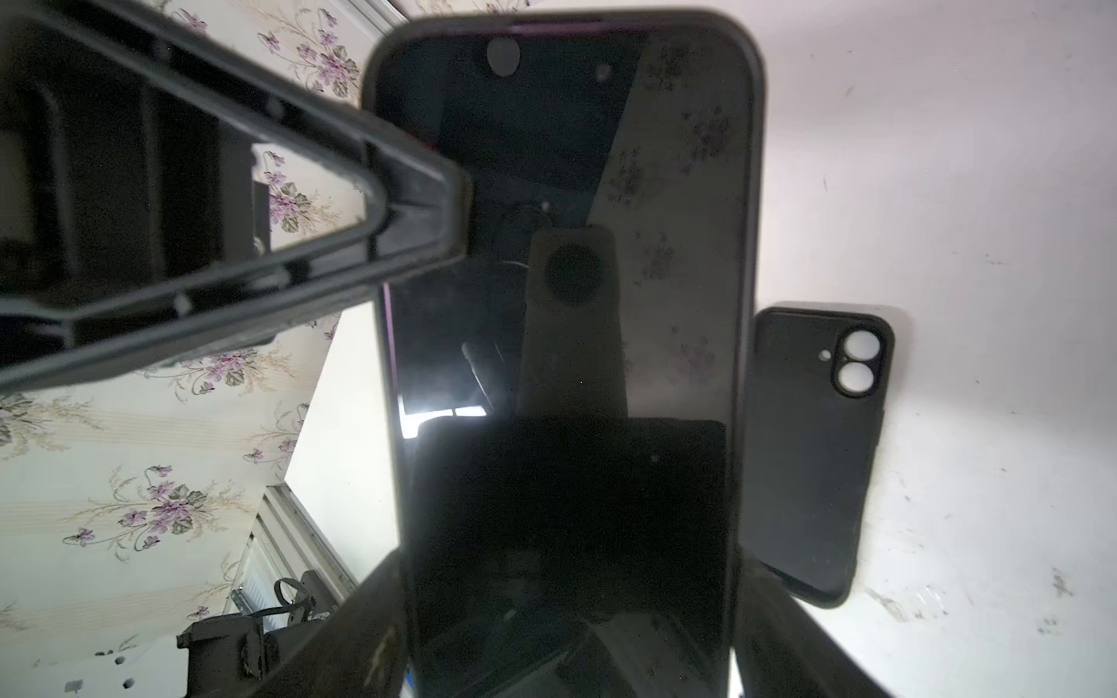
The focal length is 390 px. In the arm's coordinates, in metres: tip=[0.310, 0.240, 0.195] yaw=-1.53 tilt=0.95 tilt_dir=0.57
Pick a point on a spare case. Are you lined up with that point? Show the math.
Spare case: pixel (815, 453)
Where the gripper would land, going straight down: (739, 519)
Offset right in the image ~ 0.046 m
Offset up in the image ~ 0.035 m
Image right, in the arm's axes = (cos(yaw), sin(yaw)) = (cos(-1.53), sin(-1.53)) = (0.041, -0.999)
Image up, in the arm's axes = (-sin(yaw), cos(yaw)) = (0.999, 0.041)
Move = offset right * image right + offset up * image up = 0.046 * (0.041, -0.999) + 0.035 * (0.999, 0.041) = (0.037, -0.045) m
New position = tip + move = (0.310, 0.240) + (0.037, -0.045) = (0.347, 0.195) m
Distance to move = sqrt(0.037**2 + (-0.045)**2) = 0.058 m
Lined up (within 0.02 m)? 0.058 >= 0.02, so no
